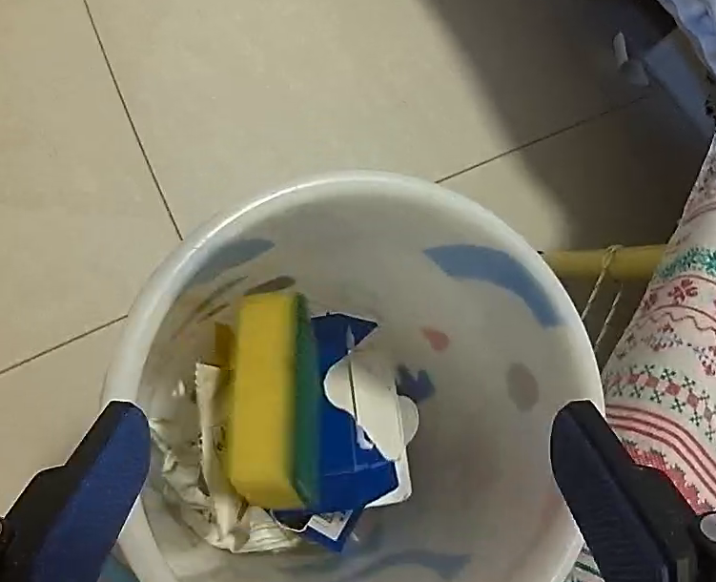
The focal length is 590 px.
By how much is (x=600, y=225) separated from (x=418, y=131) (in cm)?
25.3

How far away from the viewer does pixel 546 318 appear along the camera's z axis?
0.225 m

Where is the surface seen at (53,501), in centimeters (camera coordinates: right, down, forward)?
(-4.7, 3.4, 7.9)

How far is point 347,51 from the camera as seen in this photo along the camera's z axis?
23.31 inches

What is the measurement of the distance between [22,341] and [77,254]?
87 mm

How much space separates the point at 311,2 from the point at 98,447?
60.9 cm

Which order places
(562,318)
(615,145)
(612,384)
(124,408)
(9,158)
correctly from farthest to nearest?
(615,145), (9,158), (612,384), (562,318), (124,408)

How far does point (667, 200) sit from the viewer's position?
0.719 m

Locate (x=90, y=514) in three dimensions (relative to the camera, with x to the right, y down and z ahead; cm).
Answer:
(-4.4, 3.7, 8.5)

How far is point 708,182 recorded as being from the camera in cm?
30.8

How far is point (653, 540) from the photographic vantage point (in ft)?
0.235

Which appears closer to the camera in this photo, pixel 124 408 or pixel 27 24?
pixel 124 408

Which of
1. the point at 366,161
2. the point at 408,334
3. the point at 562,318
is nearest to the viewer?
the point at 562,318

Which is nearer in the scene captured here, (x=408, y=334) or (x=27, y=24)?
(x=408, y=334)

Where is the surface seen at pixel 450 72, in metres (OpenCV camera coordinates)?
(0.107, -0.250, 0.633)

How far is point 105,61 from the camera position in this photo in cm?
49.6

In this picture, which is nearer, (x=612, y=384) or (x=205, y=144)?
(x=612, y=384)

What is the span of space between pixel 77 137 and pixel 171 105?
94mm

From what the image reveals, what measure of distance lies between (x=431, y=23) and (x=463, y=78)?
0.268 ft

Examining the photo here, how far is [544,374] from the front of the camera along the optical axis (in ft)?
0.766

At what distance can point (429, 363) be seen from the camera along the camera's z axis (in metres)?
0.304

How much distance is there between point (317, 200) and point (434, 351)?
0.129 meters

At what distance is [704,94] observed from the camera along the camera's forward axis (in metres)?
0.753
